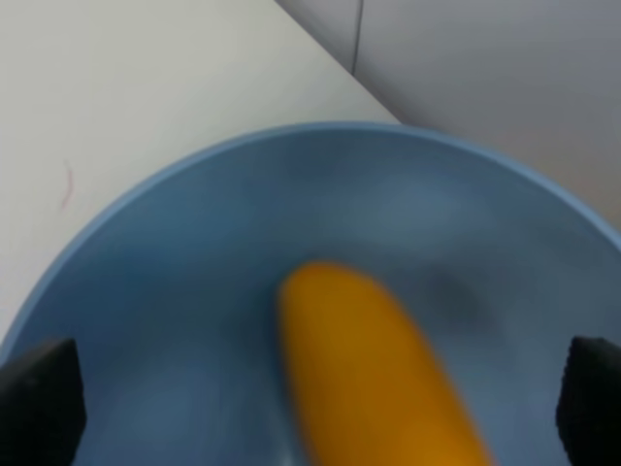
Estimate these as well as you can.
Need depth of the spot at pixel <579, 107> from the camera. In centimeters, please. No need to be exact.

Approx. 26 centimeters

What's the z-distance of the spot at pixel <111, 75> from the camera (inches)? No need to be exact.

Approx. 13 inches

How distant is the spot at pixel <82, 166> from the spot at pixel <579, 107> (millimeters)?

Approx. 245 millimeters

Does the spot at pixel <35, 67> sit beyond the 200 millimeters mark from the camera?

Yes

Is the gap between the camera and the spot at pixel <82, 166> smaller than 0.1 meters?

No

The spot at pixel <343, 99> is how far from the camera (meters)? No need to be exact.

Approx. 0.33 meters

